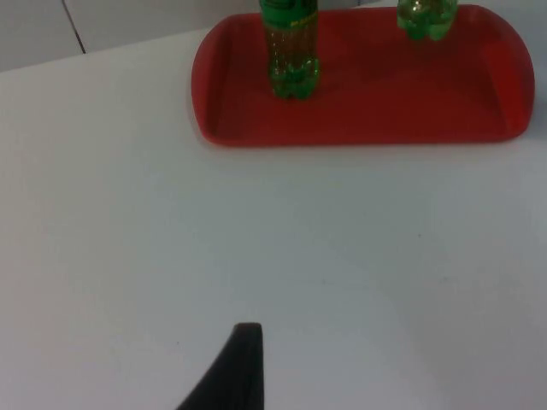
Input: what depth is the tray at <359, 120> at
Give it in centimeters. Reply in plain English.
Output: About 58.3 cm from the camera.
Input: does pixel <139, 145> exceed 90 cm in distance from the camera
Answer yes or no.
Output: No
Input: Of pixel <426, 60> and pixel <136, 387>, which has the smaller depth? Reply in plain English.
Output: Pixel <136, 387>, it seems.
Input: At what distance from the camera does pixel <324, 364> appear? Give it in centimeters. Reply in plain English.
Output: Close to 41.1 cm.
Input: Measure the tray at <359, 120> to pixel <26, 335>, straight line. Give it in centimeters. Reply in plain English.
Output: Around 39.2 cm.
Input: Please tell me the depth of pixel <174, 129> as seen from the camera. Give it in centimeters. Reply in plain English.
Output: It's 60.4 cm away.
